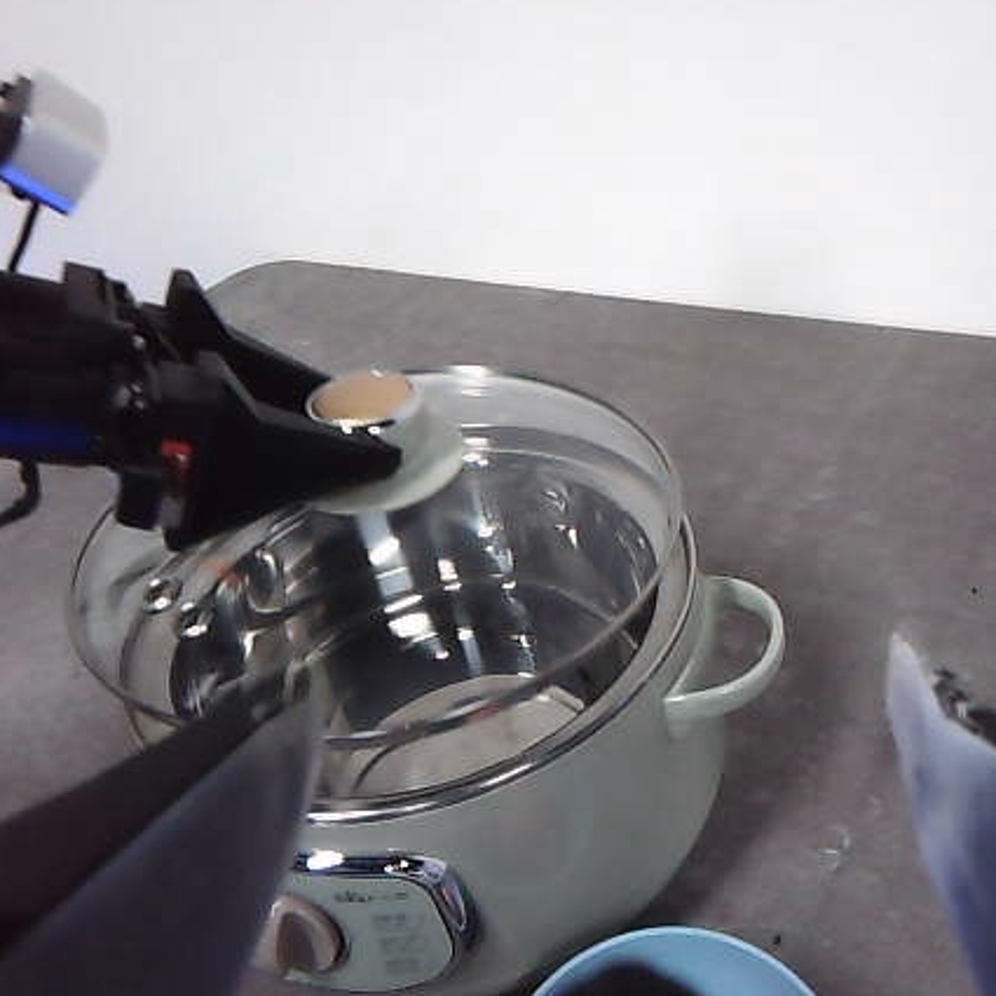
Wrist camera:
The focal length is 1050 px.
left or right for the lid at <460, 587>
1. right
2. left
2. left

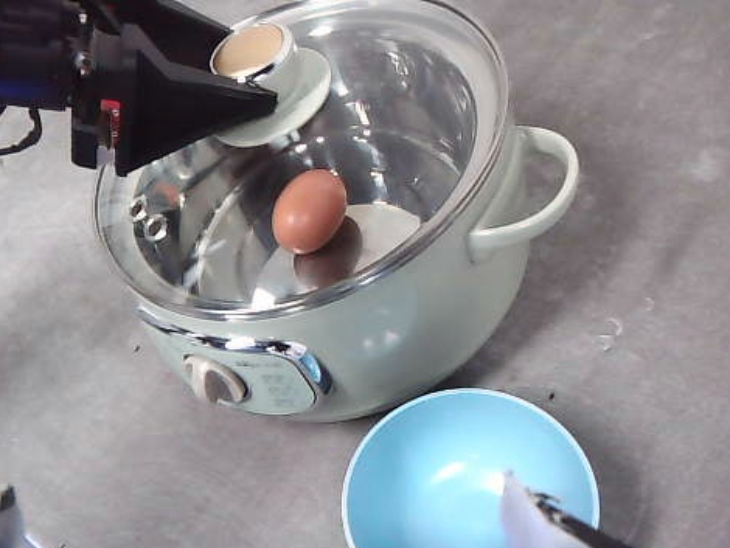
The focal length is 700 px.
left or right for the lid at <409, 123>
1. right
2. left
1. right

